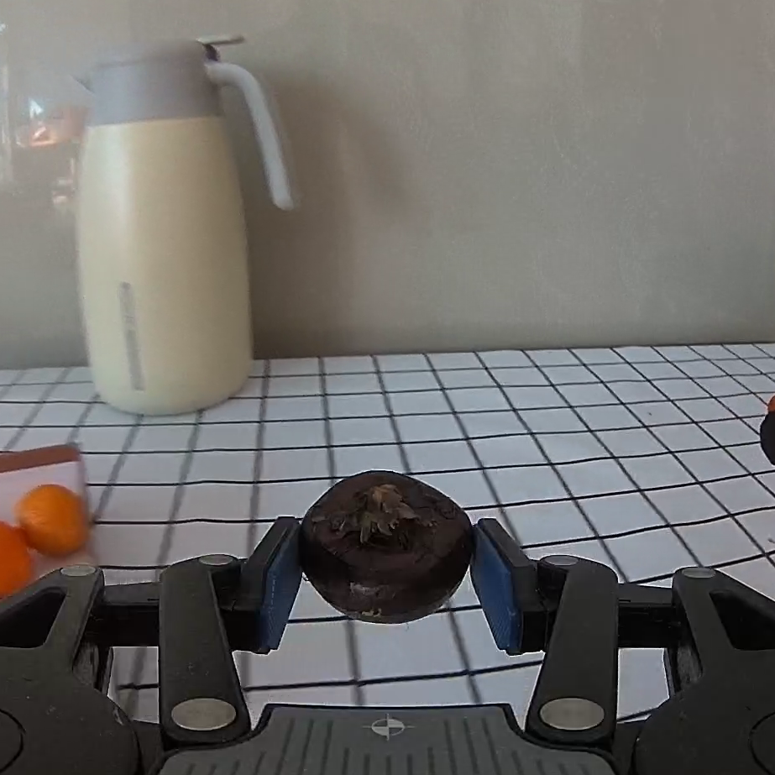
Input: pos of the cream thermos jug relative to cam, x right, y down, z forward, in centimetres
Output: -15.6, -9.3, 40.7
